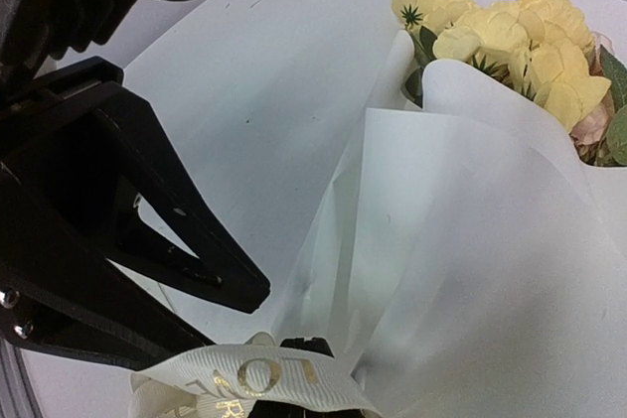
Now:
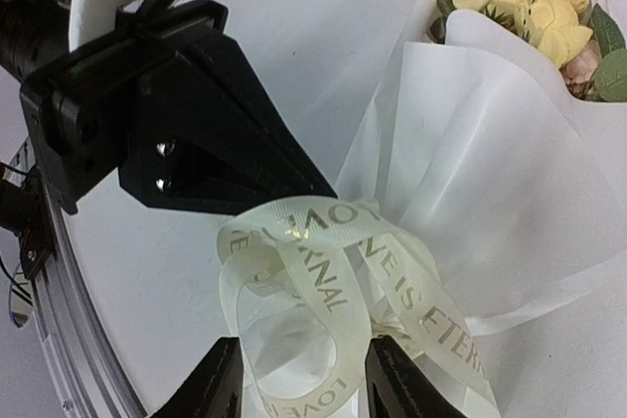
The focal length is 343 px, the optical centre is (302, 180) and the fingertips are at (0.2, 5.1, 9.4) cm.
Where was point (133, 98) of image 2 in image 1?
out of view
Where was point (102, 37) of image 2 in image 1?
out of view
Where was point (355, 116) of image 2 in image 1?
[316, 199]
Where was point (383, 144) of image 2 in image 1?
[344, 240]
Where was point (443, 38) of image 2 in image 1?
[421, 95]
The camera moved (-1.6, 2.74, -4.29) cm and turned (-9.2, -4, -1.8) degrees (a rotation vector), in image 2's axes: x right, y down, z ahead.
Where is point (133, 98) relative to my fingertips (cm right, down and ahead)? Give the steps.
Match in image 1: out of view, so can't triangulate
Estimated depth ≈ 9.8 cm
Right of the camera ≈ -5.4 cm
Down from the camera ≈ -2.6 cm
Offset = (right, down, depth) − fingertips = (-5.4, -2.6, 9.8) − (0.2, 5.1, 9.4) = (-5.6, -7.7, 0.4) cm
Between the fingers? no
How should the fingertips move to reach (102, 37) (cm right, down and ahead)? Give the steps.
Match in image 1: out of view, so can't triangulate
Estimated depth ≈ 10.0 cm
Right of the camera ≈ -7.1 cm
Down from the camera ≈ -5.1 cm
Offset = (right, down, depth) − fingertips = (-7.1, -5.1, 10.0) − (0.2, 5.1, 9.4) = (-7.3, -10.2, 0.6) cm
Between the fingers? no
